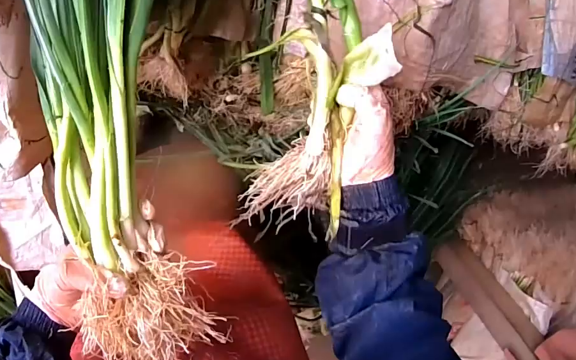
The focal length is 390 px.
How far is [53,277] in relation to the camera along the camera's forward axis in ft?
0.886

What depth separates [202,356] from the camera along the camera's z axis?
0.382m

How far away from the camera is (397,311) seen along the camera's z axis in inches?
12.52

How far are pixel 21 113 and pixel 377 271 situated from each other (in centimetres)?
41.0

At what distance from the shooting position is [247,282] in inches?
20.55

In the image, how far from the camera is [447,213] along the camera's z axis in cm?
117.0

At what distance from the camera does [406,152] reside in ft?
2.725

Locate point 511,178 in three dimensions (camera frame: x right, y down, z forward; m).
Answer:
(1.026, 0.055, 1.596)

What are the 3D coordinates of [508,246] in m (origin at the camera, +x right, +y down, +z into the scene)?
(0.854, 0.305, 1.342)

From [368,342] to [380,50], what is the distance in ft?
0.861

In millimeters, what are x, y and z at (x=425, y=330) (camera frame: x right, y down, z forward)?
(121, 135, 311)

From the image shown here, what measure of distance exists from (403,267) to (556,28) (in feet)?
1.918

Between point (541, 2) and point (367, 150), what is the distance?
0.569 metres

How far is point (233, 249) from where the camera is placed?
0.570 m

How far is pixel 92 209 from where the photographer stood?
0.278m

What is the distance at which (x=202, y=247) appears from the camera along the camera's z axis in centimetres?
57.1
